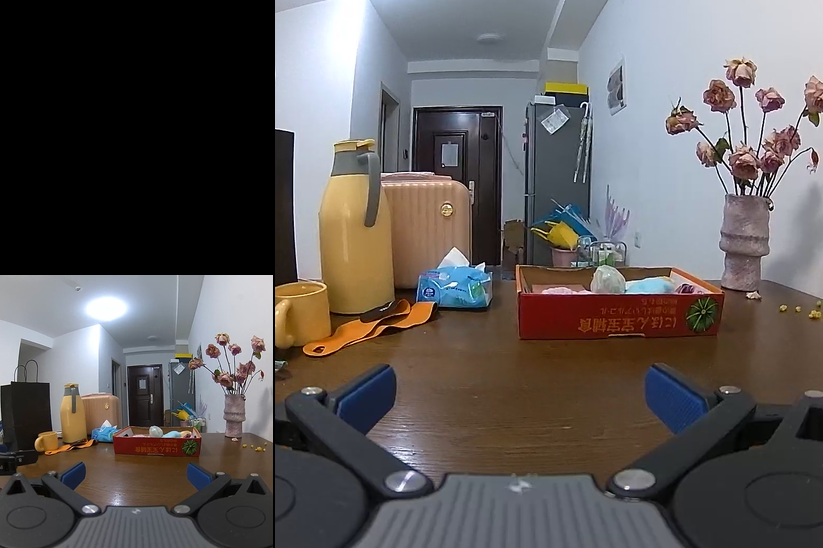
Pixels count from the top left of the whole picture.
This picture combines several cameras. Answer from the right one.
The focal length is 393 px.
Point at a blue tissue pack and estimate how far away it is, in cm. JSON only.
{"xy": [456, 288], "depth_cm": 70.0}
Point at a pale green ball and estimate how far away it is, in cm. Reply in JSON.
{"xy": [606, 281], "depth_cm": 62.7}
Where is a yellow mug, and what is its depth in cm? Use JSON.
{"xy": [298, 315], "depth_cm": 48.4}
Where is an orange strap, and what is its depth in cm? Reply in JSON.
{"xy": [373, 329], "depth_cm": 56.0}
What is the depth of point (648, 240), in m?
2.088
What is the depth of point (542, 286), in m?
0.763
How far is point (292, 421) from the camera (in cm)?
7.8
